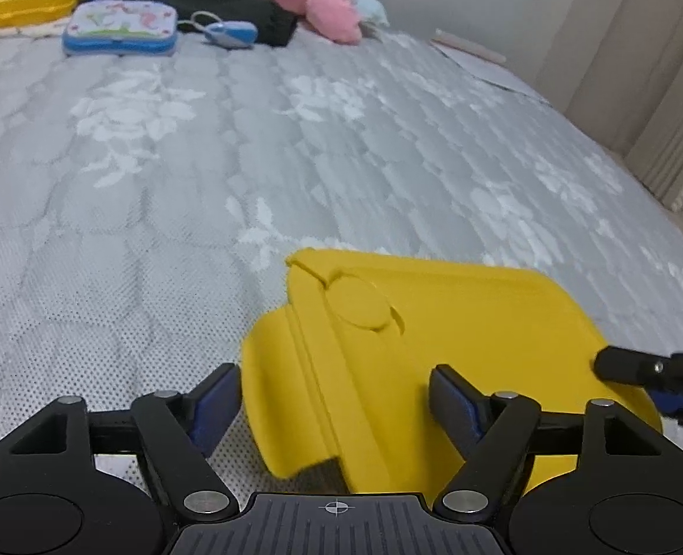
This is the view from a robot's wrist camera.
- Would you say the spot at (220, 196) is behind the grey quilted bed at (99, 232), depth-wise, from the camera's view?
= yes
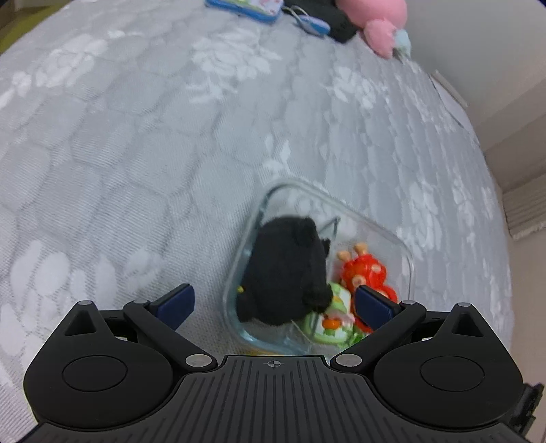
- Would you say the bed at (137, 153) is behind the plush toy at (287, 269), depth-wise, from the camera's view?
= yes
